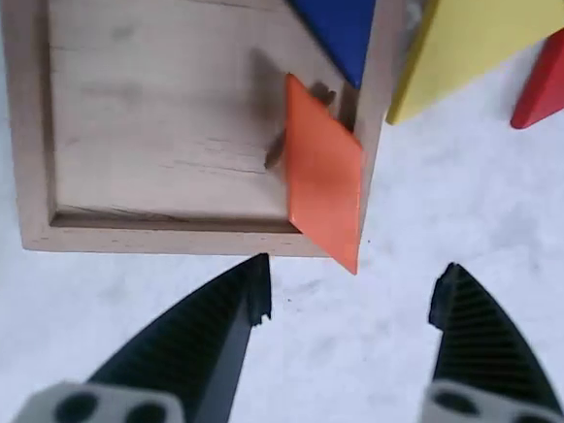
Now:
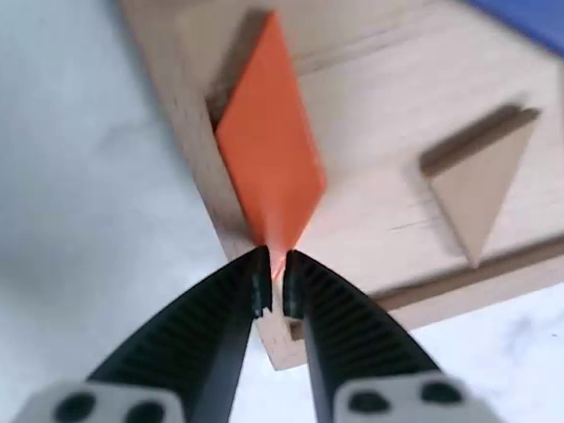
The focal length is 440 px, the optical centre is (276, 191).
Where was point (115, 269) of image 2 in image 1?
out of view
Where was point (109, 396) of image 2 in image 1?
on the gripper
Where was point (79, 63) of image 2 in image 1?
out of view
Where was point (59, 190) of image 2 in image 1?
out of view
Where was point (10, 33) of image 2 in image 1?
out of view
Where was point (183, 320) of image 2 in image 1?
on the gripper
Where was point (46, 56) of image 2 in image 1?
out of view
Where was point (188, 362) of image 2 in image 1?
on the gripper
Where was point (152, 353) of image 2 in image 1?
on the gripper
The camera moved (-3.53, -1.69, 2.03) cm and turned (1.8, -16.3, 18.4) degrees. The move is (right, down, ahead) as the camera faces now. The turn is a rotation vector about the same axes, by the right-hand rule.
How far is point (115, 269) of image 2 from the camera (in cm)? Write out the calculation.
Match in image 1: out of view, so can't triangulate
Estimated depth ~ 14.4 cm
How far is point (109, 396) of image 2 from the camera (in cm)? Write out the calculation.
Match in image 1: it moves with the camera, so can't triangulate
Estimated depth ~ 7.3 cm
